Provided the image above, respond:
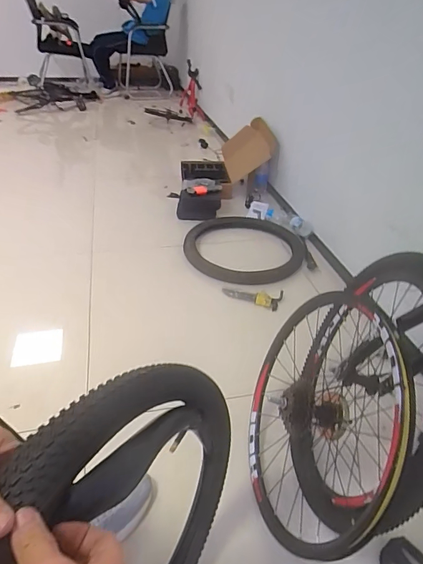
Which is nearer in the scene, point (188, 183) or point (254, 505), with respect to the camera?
point (254, 505)

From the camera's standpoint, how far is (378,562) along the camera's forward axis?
0.721 m

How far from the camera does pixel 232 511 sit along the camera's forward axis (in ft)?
2.649

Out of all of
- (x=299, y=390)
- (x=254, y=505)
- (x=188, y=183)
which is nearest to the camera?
(x=299, y=390)

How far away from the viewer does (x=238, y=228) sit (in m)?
1.771

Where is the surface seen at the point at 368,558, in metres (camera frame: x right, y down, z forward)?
(0.290, 0.511, 0.727)

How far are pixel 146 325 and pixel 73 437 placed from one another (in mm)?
1111

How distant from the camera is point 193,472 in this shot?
0.876 m

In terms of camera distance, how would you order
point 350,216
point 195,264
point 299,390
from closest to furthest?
1. point 299,390
2. point 195,264
3. point 350,216

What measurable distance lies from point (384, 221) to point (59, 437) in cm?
259.5

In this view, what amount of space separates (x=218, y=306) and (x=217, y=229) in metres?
0.505

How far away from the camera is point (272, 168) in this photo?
81.95 inches

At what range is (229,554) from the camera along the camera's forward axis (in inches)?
28.89

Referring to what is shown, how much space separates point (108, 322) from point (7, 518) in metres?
1.238

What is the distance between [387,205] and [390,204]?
0.056ft

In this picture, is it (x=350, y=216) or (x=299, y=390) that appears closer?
(x=299, y=390)

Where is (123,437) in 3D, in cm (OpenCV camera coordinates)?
(-9.0, 15.9, 40.3)

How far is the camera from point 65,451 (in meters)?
0.339

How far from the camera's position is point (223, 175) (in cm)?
209.9

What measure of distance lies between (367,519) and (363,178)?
7.615ft

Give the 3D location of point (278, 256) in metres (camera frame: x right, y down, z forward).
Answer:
(0.264, -0.102, 1.549)

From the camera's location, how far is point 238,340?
51.68 inches
